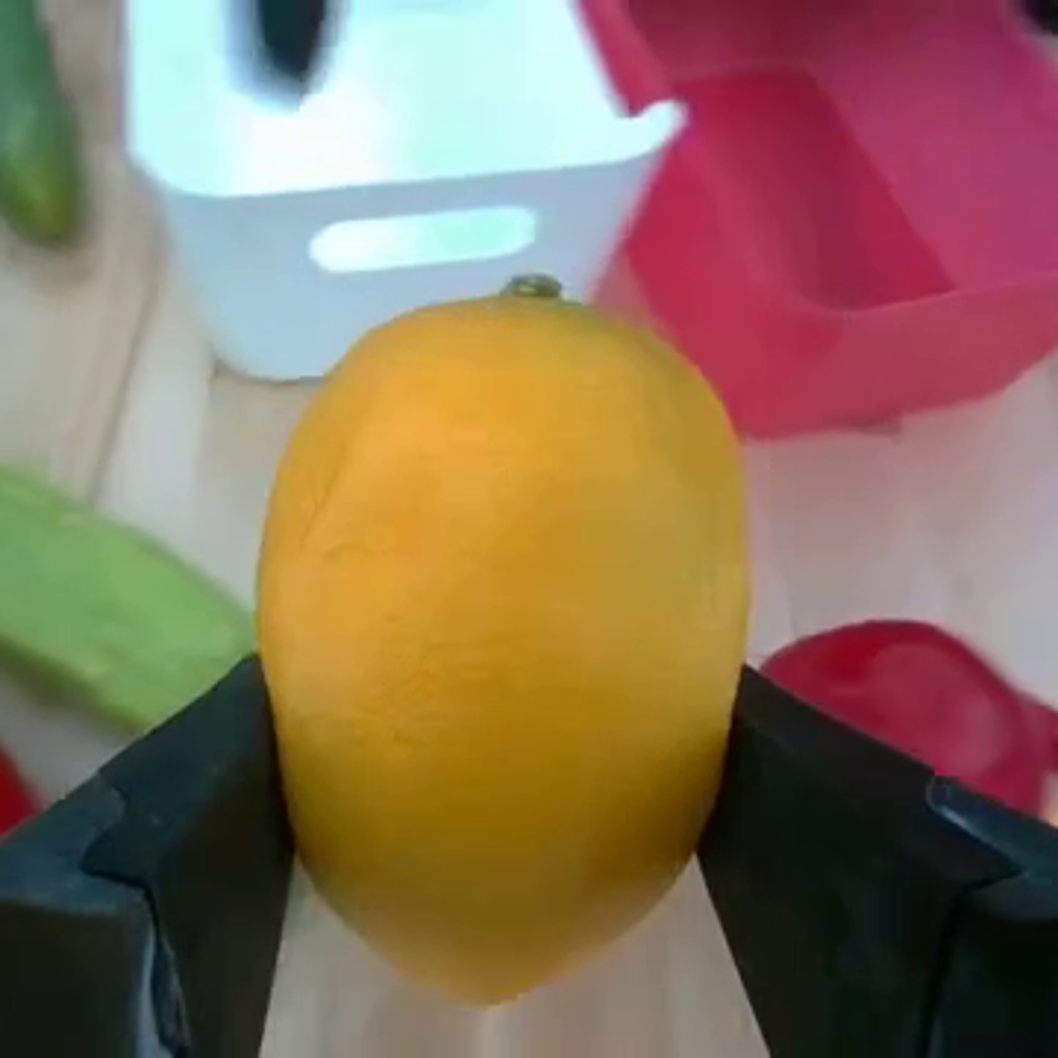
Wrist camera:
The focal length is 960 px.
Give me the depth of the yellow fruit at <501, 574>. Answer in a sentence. The yellow fruit at <501, 574> has a depth from the camera of 3.3 inches.
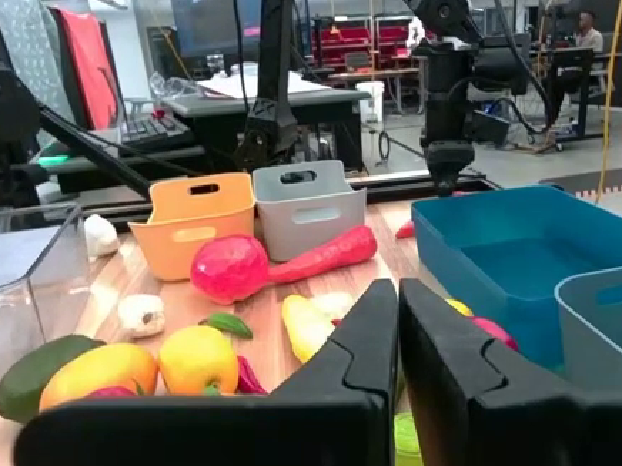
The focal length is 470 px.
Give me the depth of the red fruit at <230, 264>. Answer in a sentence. The red fruit at <230, 264> has a depth from the camera of 18.6 inches.
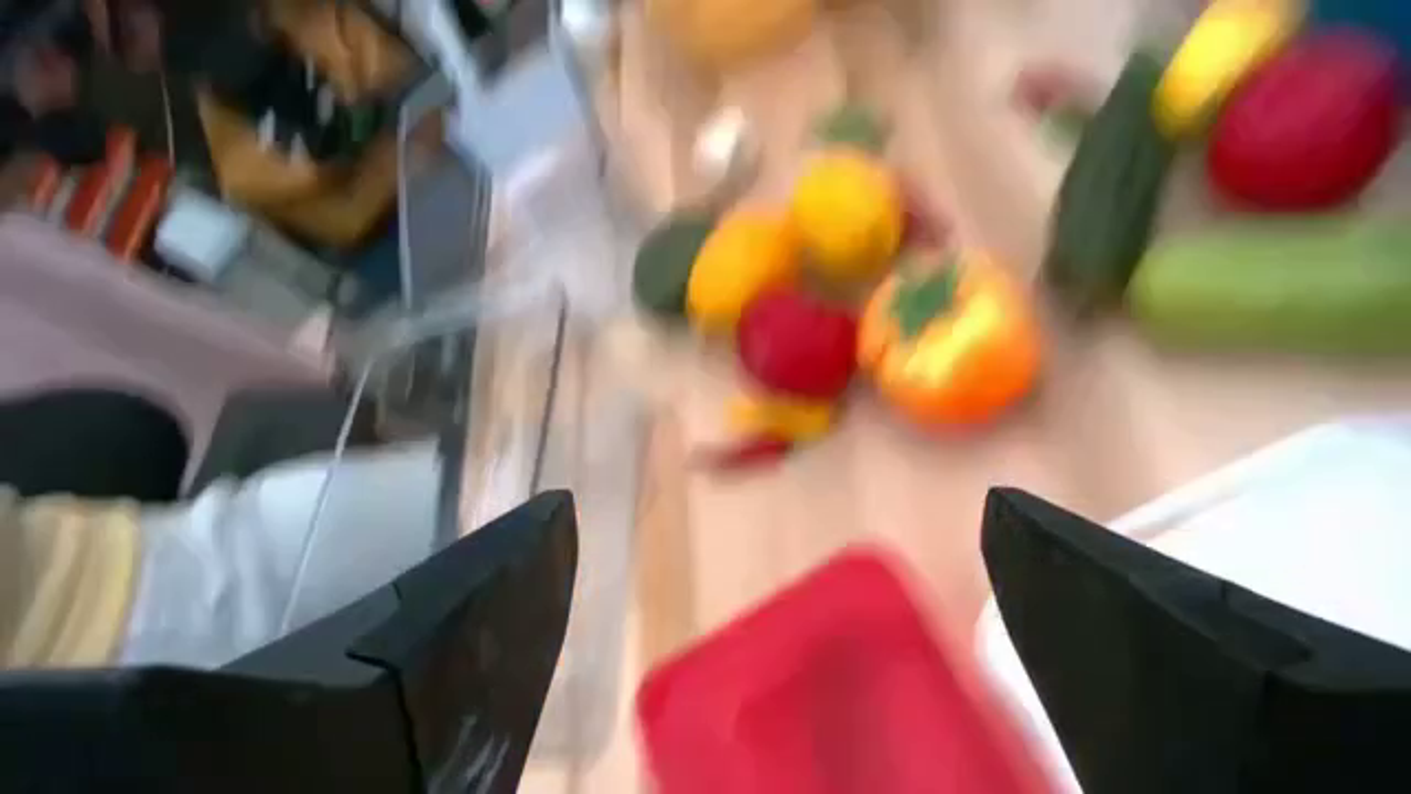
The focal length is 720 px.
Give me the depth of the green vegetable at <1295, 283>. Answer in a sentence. The green vegetable at <1295, 283> has a depth from the camera of 10.4 inches.
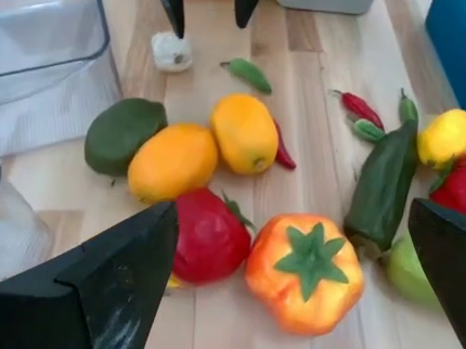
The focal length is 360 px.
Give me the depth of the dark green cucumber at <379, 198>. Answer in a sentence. The dark green cucumber at <379, 198> has a depth from the camera of 11.0 inches.
